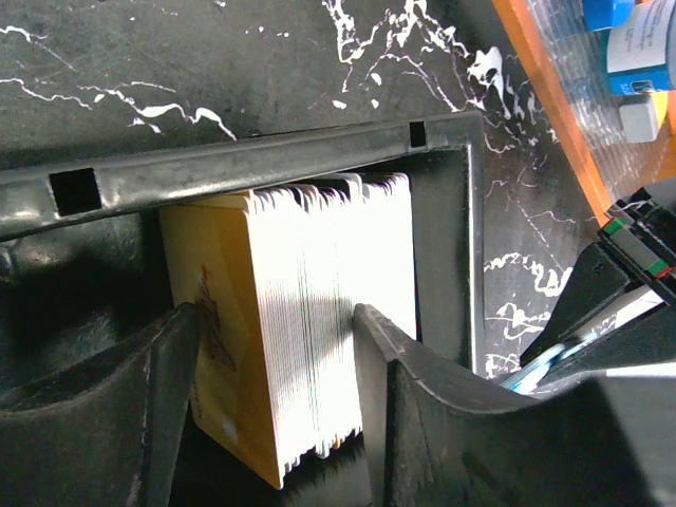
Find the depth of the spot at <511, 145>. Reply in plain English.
12.9 inches, roughly.
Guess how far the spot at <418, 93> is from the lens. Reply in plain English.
About 9.8 inches from the camera.
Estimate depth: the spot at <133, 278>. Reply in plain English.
Its depth is about 6.1 inches.
